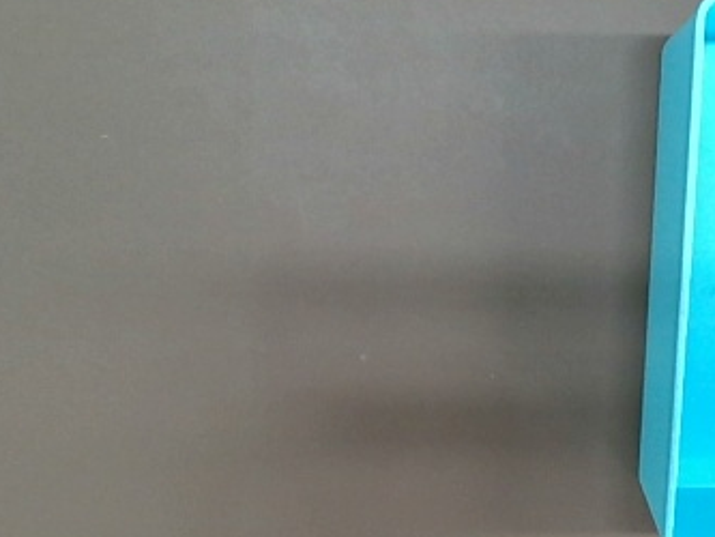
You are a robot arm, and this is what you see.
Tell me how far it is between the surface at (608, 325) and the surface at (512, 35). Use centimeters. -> Roughly 19.6 cm.
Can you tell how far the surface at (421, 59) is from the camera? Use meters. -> Roughly 0.527 m.
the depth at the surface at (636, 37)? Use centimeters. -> Roughly 51.3 cm.
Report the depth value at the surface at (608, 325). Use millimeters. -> Roughly 537 mm.
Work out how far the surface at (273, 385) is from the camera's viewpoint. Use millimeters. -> Roughly 563 mm.
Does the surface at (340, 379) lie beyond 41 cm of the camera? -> Yes.
